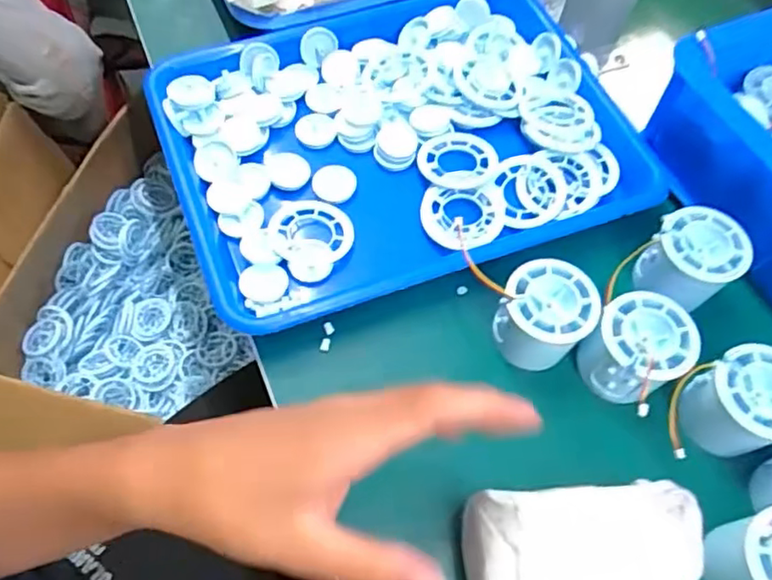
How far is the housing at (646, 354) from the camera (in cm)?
37.8
